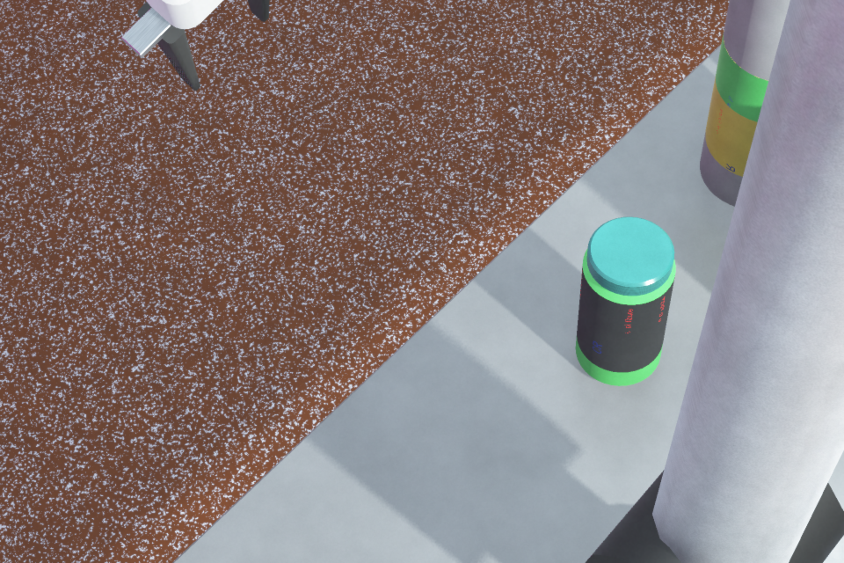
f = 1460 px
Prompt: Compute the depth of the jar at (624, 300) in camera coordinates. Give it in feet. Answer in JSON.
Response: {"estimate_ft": 3.3}

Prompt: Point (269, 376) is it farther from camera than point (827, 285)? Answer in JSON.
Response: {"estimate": true}

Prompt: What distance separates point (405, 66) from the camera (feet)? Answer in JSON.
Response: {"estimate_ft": 8.4}

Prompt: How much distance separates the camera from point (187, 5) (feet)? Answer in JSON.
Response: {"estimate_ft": 2.3}

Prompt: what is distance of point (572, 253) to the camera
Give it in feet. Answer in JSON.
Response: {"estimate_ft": 3.9}

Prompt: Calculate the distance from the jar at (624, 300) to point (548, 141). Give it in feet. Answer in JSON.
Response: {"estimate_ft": 4.8}

